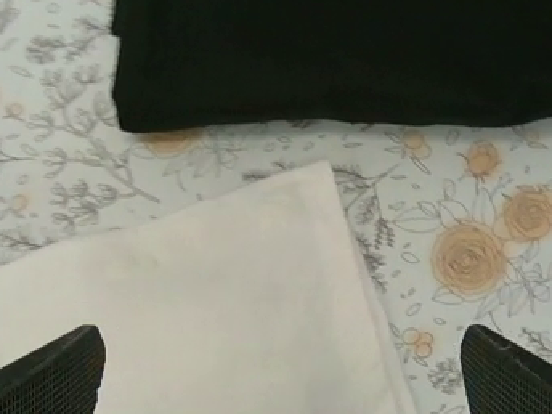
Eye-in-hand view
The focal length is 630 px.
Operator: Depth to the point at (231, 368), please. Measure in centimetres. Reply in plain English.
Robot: Approximately 33.1 centimeters.
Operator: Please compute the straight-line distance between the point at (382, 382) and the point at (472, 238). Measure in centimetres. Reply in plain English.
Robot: Close to 9.1 centimeters.
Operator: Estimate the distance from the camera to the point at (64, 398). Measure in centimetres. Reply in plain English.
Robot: The point at (64, 398) sits about 12.1 centimeters away.
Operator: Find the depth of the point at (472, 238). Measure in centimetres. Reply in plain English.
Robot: Depth: 33.5 centimeters.
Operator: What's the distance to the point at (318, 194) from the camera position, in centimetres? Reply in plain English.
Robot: Somewhere near 34.6 centimeters.
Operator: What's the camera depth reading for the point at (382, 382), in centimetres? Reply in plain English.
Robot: Looks like 32.4 centimeters.
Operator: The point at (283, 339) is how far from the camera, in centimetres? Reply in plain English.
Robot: That's 33.2 centimeters.
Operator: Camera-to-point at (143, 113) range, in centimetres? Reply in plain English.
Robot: 33.1 centimeters or so.
